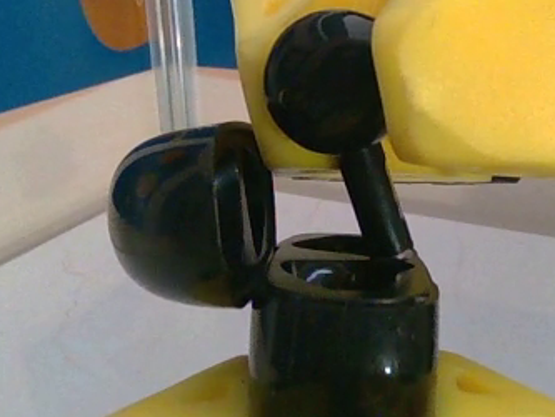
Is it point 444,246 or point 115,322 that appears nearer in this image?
point 115,322

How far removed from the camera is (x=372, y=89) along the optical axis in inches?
2.57

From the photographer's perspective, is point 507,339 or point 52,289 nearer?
point 507,339

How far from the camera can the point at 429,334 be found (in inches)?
2.69

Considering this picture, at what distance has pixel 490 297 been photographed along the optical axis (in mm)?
532

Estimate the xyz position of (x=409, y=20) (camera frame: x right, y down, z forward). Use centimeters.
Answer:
(1.3, -1.8, 6.1)

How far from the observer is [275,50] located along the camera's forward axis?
70mm

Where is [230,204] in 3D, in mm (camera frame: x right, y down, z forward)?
(-5, -1, 71)

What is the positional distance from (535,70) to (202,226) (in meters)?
0.038

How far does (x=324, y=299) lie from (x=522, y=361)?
17.10 inches

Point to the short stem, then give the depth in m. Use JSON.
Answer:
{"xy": [374, 195], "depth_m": 0.074}

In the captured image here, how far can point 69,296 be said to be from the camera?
1.874ft

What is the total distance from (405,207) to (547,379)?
0.336 m

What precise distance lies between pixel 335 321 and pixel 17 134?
2.160ft

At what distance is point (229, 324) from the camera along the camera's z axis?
1.707 feet

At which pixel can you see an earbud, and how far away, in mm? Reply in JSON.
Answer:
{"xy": [324, 79], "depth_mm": 66}

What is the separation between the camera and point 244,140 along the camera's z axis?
78mm

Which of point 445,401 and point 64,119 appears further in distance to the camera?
point 64,119

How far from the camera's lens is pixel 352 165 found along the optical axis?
0.238 ft

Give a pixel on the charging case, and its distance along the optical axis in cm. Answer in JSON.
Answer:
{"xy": [340, 396], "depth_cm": 6.6}
